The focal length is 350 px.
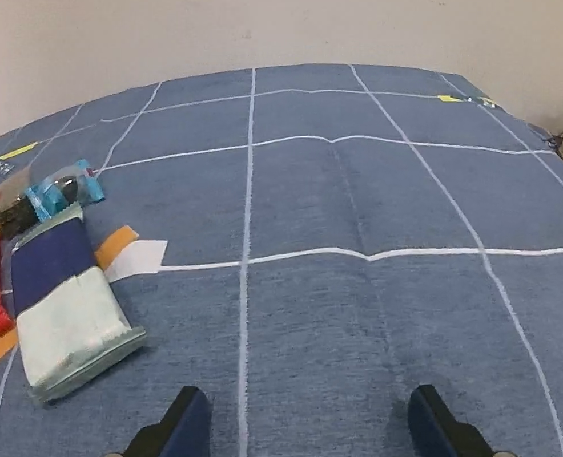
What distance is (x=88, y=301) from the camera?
13.8 cm

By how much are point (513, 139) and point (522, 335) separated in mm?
234

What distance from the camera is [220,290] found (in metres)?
0.156

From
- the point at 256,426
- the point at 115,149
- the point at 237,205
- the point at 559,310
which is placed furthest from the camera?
the point at 115,149

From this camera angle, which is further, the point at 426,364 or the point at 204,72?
the point at 204,72

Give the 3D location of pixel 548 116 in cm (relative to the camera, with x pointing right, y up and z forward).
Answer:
(45.5, 22.6, 46.5)

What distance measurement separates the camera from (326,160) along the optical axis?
0.240 metres

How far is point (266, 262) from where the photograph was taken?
167 mm

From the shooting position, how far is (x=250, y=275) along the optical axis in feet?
0.530

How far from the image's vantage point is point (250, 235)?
0.183m

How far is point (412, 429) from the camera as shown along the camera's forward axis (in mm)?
93

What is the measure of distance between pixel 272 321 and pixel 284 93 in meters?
0.285

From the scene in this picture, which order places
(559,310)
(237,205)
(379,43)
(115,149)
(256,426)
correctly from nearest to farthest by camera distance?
1. (256,426)
2. (559,310)
3. (237,205)
4. (115,149)
5. (379,43)

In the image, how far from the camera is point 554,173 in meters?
0.232

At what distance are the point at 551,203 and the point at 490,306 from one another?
0.129 meters

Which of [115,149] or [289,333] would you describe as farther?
[115,149]

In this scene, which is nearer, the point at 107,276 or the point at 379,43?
the point at 107,276

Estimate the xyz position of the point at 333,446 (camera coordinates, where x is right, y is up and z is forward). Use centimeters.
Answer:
(1.7, -7.2, 9.9)

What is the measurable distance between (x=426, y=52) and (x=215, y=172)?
0.379 meters

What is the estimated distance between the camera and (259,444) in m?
0.102

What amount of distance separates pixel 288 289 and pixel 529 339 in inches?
4.50

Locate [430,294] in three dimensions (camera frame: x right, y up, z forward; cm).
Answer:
(6.7, -2.8, 14.6)

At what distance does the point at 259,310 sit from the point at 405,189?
0.406 ft
